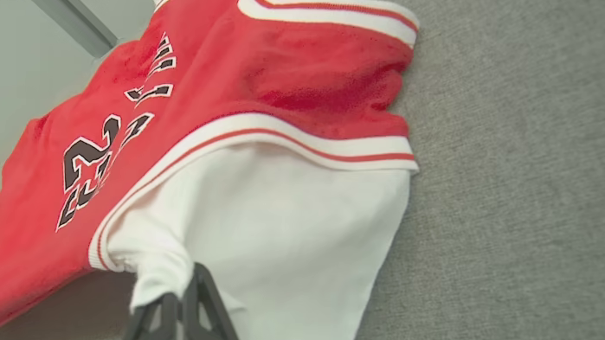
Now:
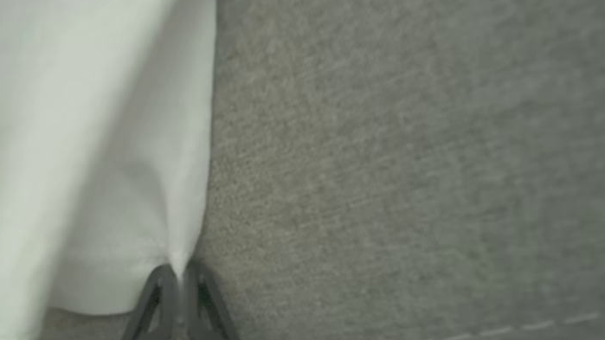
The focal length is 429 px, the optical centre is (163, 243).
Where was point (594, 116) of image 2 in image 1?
out of view
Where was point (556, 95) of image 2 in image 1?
out of view
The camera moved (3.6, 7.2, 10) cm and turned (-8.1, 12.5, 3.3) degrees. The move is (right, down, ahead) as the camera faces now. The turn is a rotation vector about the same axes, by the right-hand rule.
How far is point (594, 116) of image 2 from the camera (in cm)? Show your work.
In image 1: out of view, so can't triangulate
Depth by eye ≈ 6.0 cm
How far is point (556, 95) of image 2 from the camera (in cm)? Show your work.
In image 1: out of view, so can't triangulate
Depth by eye ≈ 6.2 cm
